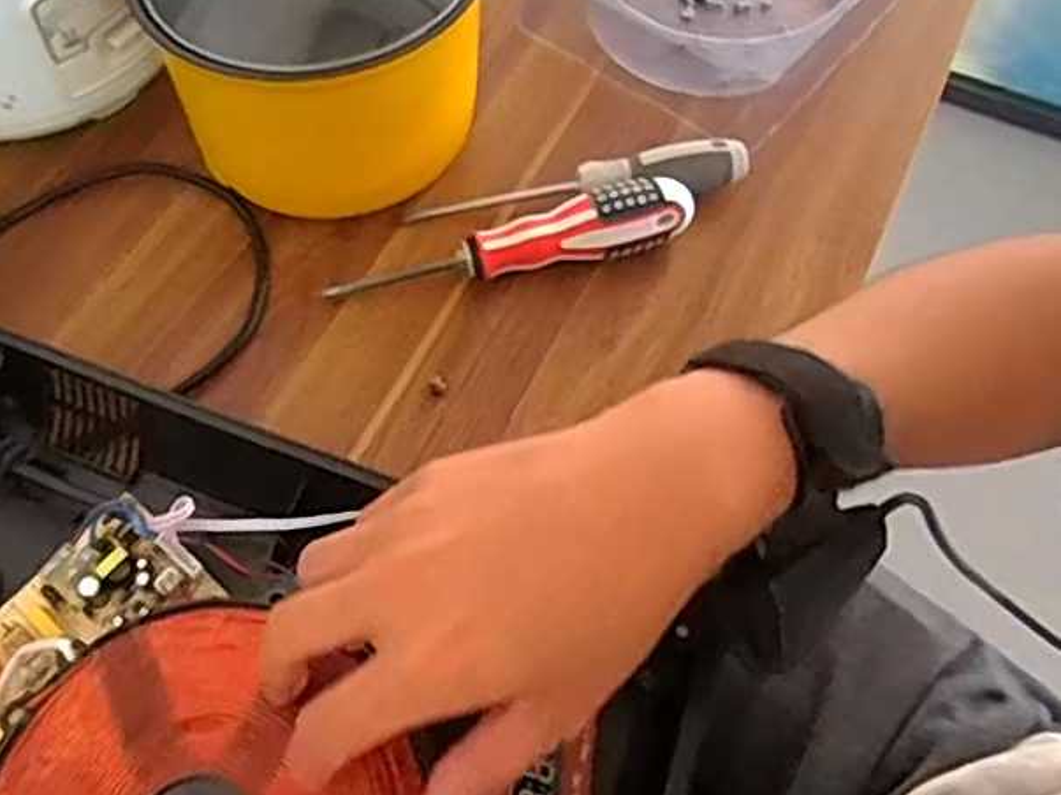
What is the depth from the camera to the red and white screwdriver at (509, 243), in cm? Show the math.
Edges: (322, 295), (696, 201)
Real span across the line of sight ~ 19.7 cm
Span in the image = sqrt((696 - 322)**2 + (295 - 201)**2) = 386 px
Focal length ~ 990 px
Distance = focal length * real span / span in the image = 990 * 19.7 / 386 = 50.5 cm
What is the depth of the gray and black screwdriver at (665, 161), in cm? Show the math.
Edges: (410, 210), (740, 181)
Real span across the line of sight ~ 17.4 cm
Span in the image = sqrt((740 - 410)**2 + (210 - 181)**2) = 331 px
Distance = focal length * real span / span in the image = 990 * 17.4 / 331 = 52.0 cm
